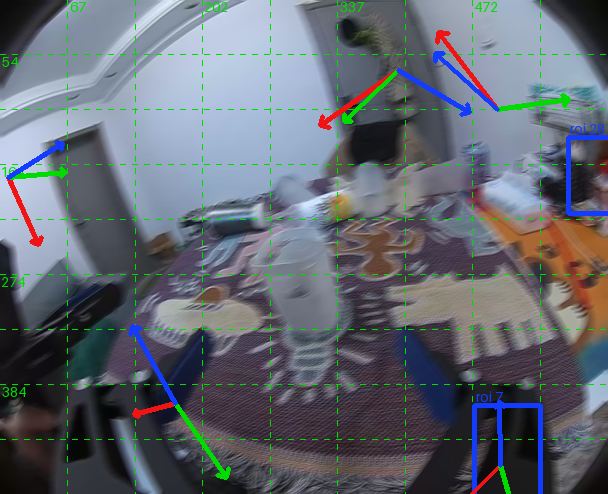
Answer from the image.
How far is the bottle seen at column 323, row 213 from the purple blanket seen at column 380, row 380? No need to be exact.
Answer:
32 cm
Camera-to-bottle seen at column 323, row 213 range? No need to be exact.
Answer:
43 cm
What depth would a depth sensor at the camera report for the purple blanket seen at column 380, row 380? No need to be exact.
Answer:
18 cm
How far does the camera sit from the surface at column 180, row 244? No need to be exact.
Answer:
248 cm
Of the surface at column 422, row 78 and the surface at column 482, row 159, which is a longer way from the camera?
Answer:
The surface at column 422, row 78
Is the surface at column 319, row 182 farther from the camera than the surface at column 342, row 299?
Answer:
Yes
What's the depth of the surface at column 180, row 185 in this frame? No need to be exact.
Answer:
204 cm
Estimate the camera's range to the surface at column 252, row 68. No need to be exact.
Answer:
137 cm
